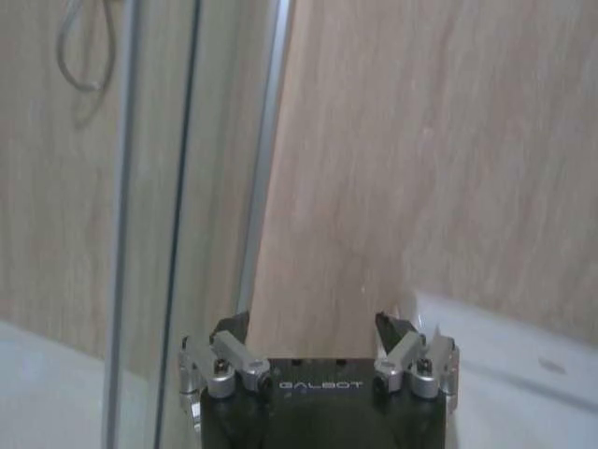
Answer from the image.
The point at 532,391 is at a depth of 47.7 cm.
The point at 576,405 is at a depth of 47.2 cm.
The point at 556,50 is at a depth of 65.2 cm.
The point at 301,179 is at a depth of 77.5 cm.
